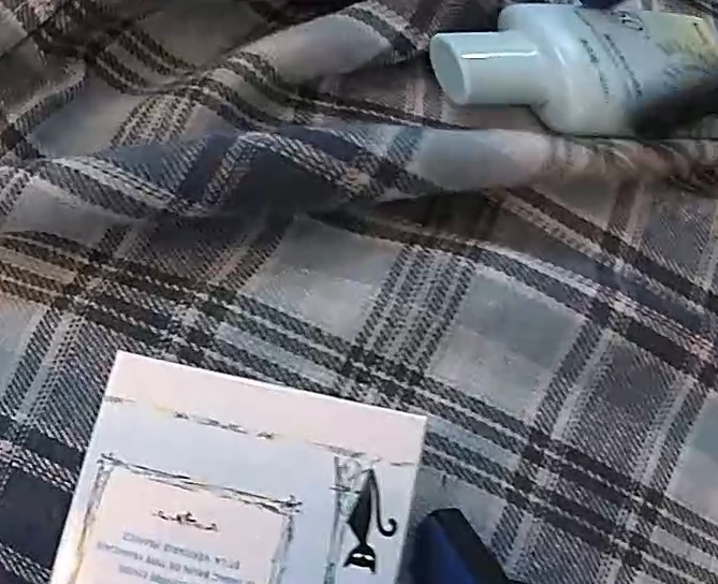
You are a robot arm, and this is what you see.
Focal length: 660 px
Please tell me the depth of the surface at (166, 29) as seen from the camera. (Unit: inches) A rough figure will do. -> 6 inches or so.
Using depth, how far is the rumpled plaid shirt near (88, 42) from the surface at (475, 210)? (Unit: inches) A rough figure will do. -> Close to 4 inches.
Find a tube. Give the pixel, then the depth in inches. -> (571, 66), 6 inches
